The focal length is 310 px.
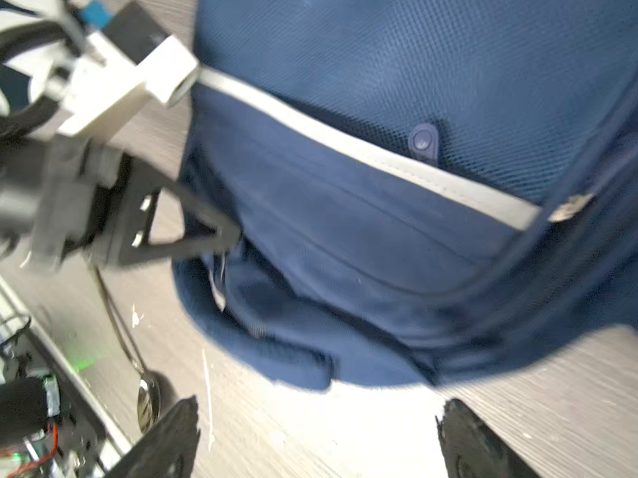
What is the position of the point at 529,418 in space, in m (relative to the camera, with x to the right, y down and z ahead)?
(0.124, 0.098, 0.176)

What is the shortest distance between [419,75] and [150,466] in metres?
0.157

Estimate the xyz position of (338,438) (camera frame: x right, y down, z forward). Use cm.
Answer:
(1.4, 13.8, 22.5)

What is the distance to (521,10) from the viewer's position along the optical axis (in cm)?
11.4

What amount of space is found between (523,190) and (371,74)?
8.4 centimetres

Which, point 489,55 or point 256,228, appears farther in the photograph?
point 256,228

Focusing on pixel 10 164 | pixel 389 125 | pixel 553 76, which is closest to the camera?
pixel 553 76

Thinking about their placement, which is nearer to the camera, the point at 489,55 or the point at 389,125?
the point at 489,55

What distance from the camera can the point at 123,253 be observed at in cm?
18.2

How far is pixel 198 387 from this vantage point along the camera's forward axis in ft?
0.942

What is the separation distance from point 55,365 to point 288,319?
0.358 metres

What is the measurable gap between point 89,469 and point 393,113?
436 millimetres

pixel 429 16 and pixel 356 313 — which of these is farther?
pixel 356 313

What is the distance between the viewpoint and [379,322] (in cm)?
17.5

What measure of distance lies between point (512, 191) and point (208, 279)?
0.193 m

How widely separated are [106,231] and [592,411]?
28.9 cm

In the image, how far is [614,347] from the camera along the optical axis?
0.162 m

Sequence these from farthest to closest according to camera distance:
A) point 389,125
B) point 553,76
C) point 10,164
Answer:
point 10,164
point 389,125
point 553,76

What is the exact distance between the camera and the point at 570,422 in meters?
0.168

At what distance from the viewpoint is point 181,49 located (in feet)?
0.600

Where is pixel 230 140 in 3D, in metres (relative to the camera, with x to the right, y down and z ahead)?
(-0.059, -0.062, 0.204)

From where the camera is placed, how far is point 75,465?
330 mm

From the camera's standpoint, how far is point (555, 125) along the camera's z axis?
0.113 metres
